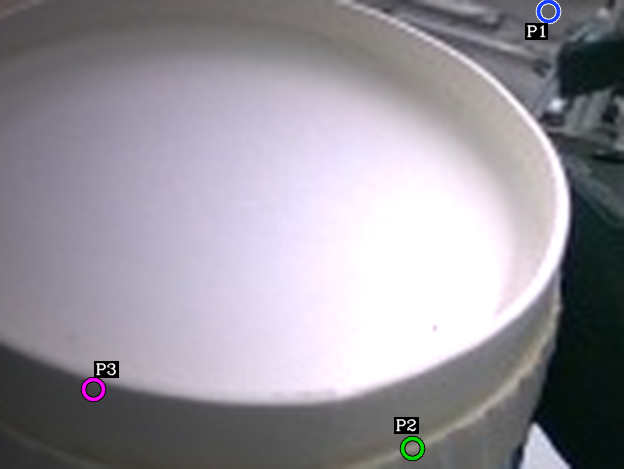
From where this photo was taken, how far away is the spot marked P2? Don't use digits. eight centimetres
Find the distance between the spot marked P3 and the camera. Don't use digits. seven centimetres
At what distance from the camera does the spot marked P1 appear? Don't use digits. two hundred ninety-six centimetres
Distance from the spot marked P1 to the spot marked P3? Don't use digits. three hundred four centimetres
